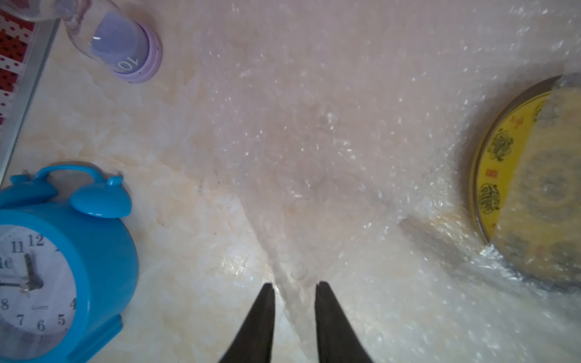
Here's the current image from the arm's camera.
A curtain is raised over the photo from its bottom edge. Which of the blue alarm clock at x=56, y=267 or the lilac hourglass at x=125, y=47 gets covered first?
the blue alarm clock
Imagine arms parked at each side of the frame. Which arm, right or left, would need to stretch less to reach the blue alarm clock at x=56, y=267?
left
